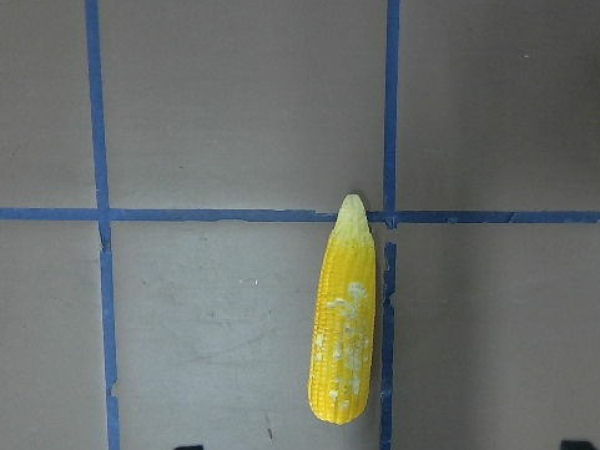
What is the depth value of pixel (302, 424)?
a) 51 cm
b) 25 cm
a
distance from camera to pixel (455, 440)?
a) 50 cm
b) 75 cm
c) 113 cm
a
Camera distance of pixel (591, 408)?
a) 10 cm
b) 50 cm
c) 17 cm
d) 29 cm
b
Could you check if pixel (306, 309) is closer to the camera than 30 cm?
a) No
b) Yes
a
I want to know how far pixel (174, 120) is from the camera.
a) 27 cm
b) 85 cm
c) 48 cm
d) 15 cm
c
